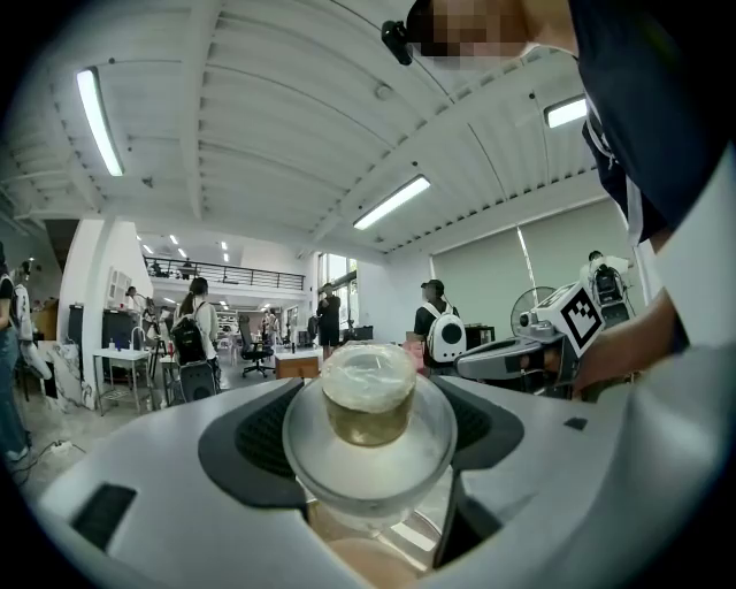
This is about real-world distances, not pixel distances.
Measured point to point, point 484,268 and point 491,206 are 1.13 m apart.
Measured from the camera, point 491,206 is 2.49 m away.
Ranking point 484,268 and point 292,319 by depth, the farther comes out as point 292,319.
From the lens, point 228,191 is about 1.78 m away.
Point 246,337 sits 2.84 m from the camera.
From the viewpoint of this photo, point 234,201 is 2.01 m away.
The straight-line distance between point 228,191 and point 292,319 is 3.96 m.
